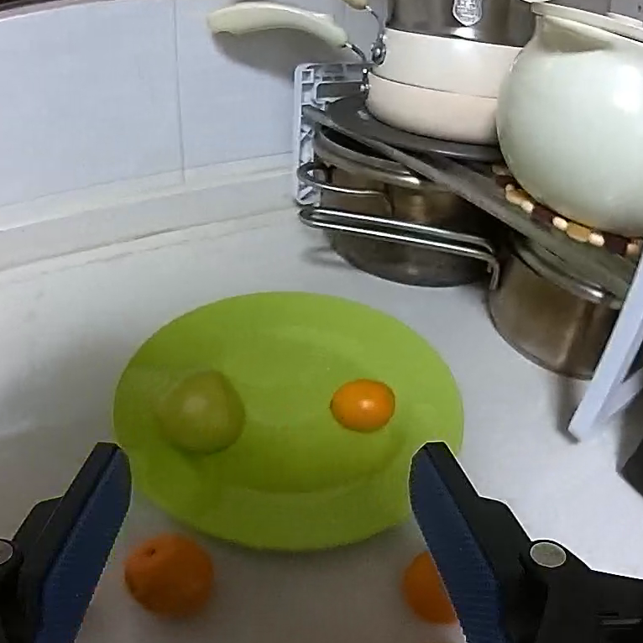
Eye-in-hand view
[request] Which object has the smaller footprint in reality, the small orange at (167, 571) or the green plate at (297, 484)?
[reply] the small orange
[request] Pretend the robot grabs the round orange fruit at (423, 590) and brings it to the small orange at (167, 571). Does the gripper carry it left or right in the frame?
[reply] left
[request] Which way along the image's horizontal axis does the small orange at (167, 571) need to go to meet the green plate at (297, 484)? Reply with left or right.
[reply] right
[request] If the robot picked up the green plate at (297, 484) and carried it over to the round orange fruit at (423, 590), would it move up or down in the image?
[reply] down
